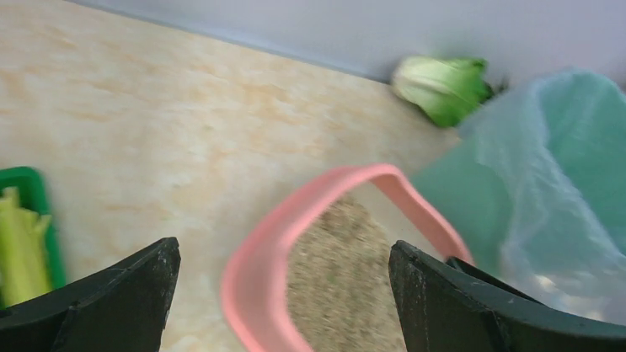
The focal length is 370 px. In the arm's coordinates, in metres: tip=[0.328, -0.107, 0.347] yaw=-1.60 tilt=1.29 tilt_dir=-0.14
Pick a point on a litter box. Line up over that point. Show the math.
Litter box: at (253, 294)
Going straight down, the gripper lands at: (185, 320)
Error right in the picture ~ 0.048 m
Error up in the picture ~ 0.015 m
Picture right, in the arm's axes = (cos(yaw), sin(yaw)) = (cos(-1.60), sin(-1.60)) = (-0.029, -1.000)
Picture up, in the arm's axes = (-sin(yaw), cos(yaw)) = (1.000, -0.029)
Move = error right * picture right + error up * picture up = 0.048 * (-0.029, -1.000) + 0.015 * (1.000, -0.029) = (0.014, -0.048) m
Goal = tip + move = (0.328, -0.107) + (0.014, -0.048) = (0.342, -0.155) m
Length of the move = sqrt(0.014**2 + (-0.048)**2) = 0.050 m
Lined up before moving (within 0.02 m)? 0.050 >= 0.02, so no
